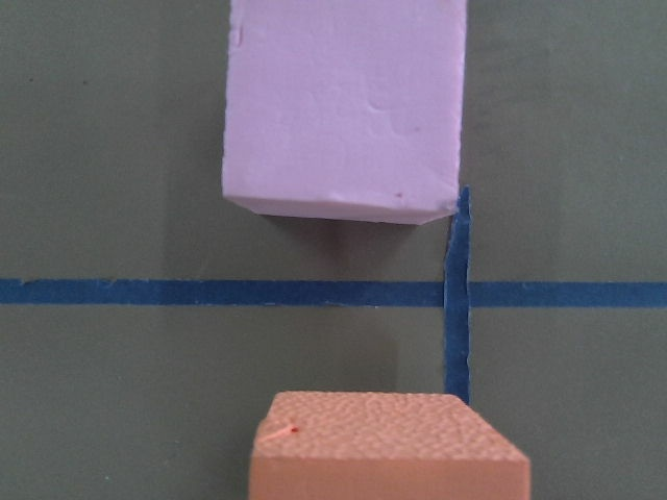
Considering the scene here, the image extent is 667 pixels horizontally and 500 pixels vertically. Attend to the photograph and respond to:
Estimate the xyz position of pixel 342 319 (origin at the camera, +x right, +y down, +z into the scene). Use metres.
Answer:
(0.003, 0.026, 0.185)

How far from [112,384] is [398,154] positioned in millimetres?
140

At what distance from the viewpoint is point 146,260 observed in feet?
0.607

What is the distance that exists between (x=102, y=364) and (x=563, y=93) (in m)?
0.205

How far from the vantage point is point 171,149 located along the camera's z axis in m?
0.185

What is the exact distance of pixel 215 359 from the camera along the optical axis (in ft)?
0.606

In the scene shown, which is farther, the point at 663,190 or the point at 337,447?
the point at 663,190

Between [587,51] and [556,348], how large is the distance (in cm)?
11.5

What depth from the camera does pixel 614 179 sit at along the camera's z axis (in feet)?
0.606

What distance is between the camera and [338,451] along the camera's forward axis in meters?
0.107

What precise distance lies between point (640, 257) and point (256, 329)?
0.149 metres

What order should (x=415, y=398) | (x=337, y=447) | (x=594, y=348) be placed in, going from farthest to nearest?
(x=594, y=348), (x=415, y=398), (x=337, y=447)

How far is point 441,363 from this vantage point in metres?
0.185

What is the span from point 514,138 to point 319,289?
9.4cm

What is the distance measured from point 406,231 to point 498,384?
6.8 centimetres

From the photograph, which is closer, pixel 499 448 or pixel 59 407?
pixel 499 448

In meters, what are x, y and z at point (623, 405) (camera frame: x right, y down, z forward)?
(0.111, 0.059, 0.184)

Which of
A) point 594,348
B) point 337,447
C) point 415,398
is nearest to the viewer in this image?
point 337,447

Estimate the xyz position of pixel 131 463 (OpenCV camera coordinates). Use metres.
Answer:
(-0.077, 0.081, 0.185)

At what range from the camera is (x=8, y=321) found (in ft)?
0.607

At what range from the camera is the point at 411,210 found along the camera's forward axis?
0.416 feet

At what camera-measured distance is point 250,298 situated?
0.606 ft

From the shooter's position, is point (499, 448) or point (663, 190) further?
point (663, 190)
